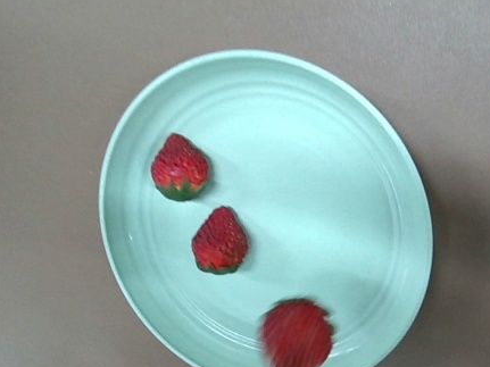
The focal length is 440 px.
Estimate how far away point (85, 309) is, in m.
0.332
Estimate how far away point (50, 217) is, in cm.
31.4
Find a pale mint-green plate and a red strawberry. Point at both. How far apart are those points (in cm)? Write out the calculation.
Pale mint-green plate: at (320, 181), depth: about 24.7 cm
Red strawberry: at (181, 167), depth: about 24.8 cm
Difference across the image: about 7.9 cm
Depth difference = 24.8 - 24.7 = 0.1 cm
Total distance = sqrt(difference across the image^2 + depth difference^2) = sqrt(7.9^2 + 0.1^2) = 7.9 cm
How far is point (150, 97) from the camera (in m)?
0.238
